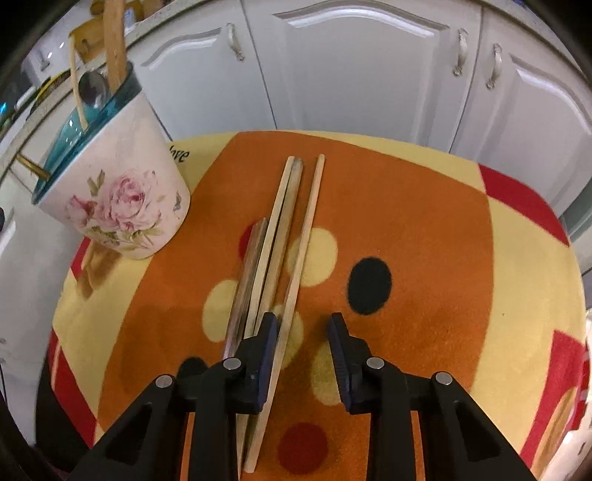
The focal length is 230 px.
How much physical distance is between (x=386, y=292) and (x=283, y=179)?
0.369ft

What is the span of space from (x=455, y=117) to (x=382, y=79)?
17.0cm

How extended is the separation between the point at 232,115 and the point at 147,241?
545 mm

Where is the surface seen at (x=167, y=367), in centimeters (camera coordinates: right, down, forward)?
(-9.1, 7.3, 12.7)

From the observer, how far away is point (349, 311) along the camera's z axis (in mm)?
127

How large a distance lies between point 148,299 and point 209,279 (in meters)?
0.060

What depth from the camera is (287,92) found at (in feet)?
1.368

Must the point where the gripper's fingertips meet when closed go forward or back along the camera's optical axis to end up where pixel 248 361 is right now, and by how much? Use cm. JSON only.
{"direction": "back", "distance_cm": 4.8}

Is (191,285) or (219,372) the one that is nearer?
(219,372)

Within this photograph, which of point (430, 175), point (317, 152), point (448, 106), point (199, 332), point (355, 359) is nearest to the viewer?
point (355, 359)

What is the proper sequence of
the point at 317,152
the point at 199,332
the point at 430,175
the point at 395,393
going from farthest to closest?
1. the point at 317,152
2. the point at 430,175
3. the point at 199,332
4. the point at 395,393

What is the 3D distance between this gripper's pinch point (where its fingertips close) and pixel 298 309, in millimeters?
10

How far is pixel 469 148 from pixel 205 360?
23.49 inches

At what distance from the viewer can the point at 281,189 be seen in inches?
6.49

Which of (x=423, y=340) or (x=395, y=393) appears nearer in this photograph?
(x=395, y=393)

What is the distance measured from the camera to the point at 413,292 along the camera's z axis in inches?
4.93

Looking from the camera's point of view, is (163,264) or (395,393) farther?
(163,264)

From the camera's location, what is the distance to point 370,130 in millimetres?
448

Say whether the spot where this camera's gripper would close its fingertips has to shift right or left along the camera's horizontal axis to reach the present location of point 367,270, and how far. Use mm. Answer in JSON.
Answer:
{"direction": "right", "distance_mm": 41}

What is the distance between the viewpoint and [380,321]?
122mm

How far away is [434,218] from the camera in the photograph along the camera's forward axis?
0.468ft

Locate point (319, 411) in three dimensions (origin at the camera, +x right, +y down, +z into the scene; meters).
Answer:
(0.011, 0.082, 0.106)

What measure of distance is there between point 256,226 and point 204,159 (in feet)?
0.411

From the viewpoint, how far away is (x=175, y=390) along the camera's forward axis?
0.063 metres

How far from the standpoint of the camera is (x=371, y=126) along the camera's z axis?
1.430 feet

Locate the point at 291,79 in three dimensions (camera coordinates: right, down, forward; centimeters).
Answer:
(-1.6, -40.4, 38.1)

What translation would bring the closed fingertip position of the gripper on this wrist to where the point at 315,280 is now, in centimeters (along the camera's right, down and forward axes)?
(0.9, -2.6, 0.9)
